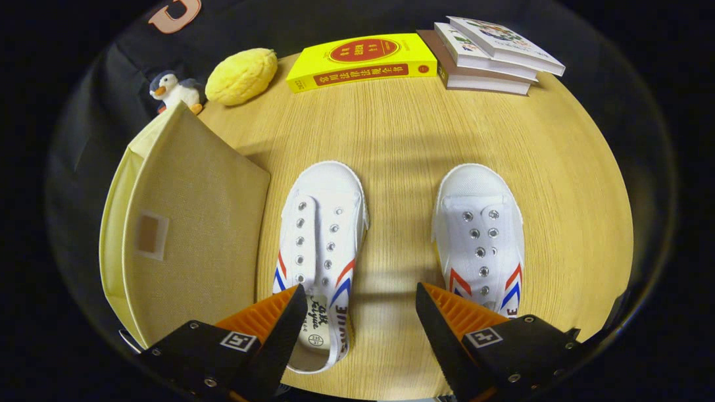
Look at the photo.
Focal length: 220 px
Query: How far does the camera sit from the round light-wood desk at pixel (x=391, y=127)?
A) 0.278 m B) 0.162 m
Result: A
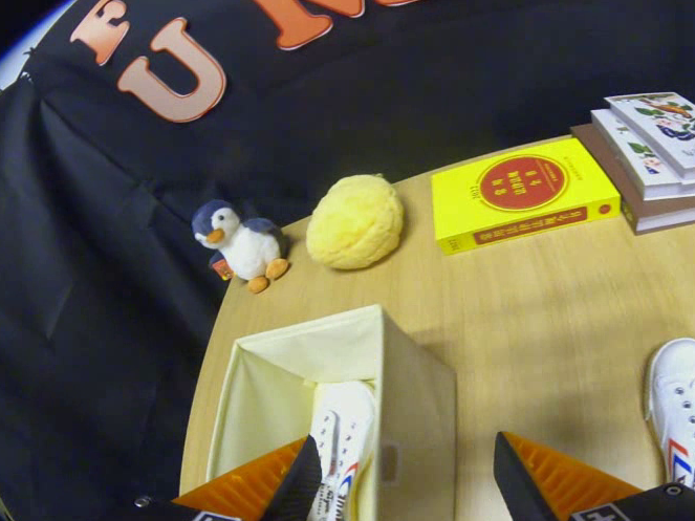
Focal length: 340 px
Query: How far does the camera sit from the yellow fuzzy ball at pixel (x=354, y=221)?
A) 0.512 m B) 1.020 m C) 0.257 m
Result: A
